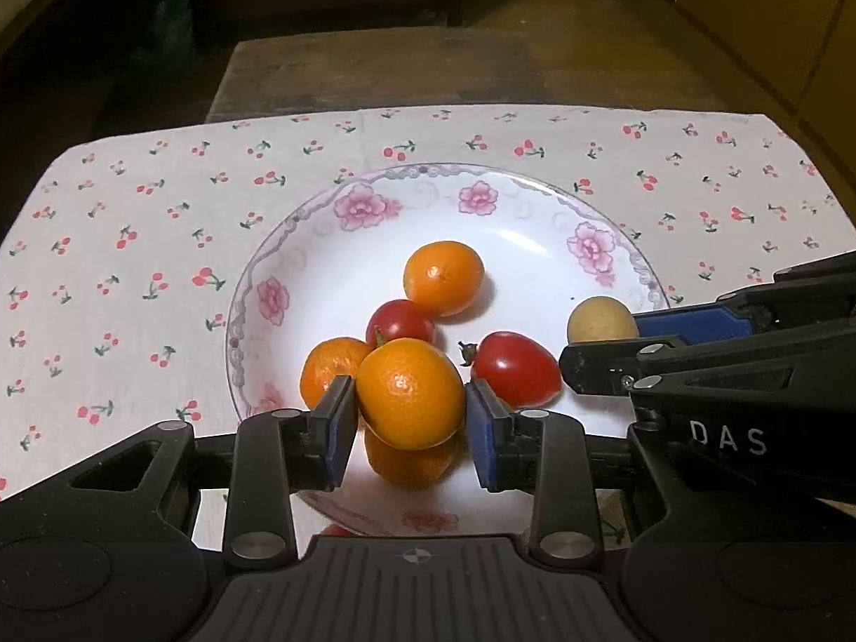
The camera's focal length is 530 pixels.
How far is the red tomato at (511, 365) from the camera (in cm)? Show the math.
Real size: about 3.7 cm
Edge pixels: (481, 341), (552, 398)
Apparent size = sqrt((552 - 481)^2 + (398 - 341)^2) = 91 px
Depth = focal length * real size / apparent size = 530 * 3.7 / 91 = 21.5 cm
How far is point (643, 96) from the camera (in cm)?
88.1
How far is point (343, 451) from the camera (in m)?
0.117
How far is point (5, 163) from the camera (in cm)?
33.0
